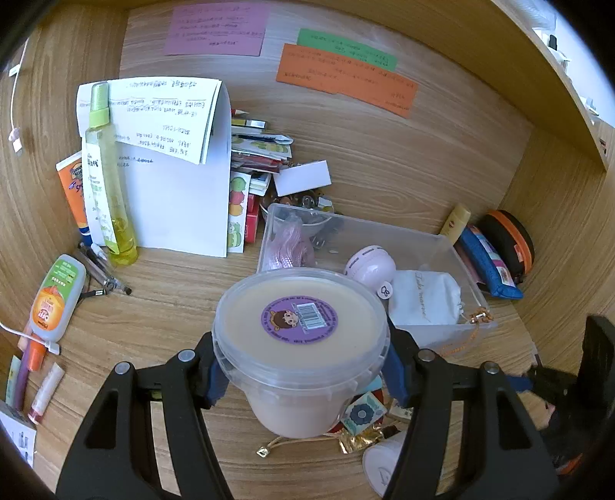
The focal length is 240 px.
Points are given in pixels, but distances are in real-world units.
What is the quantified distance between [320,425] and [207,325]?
17.0cm

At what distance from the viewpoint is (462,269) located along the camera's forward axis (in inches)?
10.30

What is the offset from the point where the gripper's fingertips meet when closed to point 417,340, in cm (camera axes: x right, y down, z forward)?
(10.4, 5.2, 6.4)

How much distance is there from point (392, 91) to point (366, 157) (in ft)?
0.390

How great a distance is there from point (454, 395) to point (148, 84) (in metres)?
0.271

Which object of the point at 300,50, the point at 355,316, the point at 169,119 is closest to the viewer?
the point at 355,316

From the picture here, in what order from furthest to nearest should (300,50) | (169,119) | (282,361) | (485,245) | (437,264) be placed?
(485,245)
(437,264)
(300,50)
(169,119)
(282,361)

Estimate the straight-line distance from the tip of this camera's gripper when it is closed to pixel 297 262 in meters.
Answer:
0.083

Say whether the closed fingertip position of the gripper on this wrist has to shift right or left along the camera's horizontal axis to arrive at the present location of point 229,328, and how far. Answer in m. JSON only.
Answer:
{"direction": "left", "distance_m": 0.026}

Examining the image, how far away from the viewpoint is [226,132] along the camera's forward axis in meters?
0.187

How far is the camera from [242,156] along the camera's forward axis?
228mm

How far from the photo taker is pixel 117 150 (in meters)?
0.185

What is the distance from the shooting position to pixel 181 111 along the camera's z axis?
141 mm

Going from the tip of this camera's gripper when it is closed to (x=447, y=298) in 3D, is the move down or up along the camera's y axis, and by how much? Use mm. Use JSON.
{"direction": "down", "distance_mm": 22}

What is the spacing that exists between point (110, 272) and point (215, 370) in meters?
0.256

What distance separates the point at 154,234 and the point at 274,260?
0.183 m

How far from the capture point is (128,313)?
19.3 centimetres

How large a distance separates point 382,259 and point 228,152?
0.200 metres

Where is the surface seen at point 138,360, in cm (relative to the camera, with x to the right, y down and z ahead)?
(-15.9, 10.5, 16.1)

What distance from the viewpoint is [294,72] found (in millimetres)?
259

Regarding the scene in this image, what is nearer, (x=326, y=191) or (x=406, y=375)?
(x=406, y=375)

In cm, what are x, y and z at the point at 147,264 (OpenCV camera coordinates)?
(-20.3, 2.0, 24.9)

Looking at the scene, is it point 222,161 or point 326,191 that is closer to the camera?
point 222,161

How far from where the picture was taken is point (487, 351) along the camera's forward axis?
25.1cm

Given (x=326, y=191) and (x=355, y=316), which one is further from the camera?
(x=326, y=191)

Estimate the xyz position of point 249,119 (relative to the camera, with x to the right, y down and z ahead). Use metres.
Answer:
(-0.080, -0.178, 0.283)

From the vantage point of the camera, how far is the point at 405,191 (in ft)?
1.291
